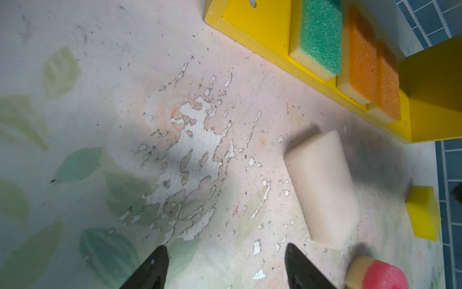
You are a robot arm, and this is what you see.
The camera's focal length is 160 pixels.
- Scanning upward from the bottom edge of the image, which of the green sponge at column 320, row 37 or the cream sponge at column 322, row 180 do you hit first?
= the cream sponge
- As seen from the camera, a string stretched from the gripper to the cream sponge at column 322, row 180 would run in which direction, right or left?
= right
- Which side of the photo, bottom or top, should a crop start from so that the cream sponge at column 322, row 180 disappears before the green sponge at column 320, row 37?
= bottom
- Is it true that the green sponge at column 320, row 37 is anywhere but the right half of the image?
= no
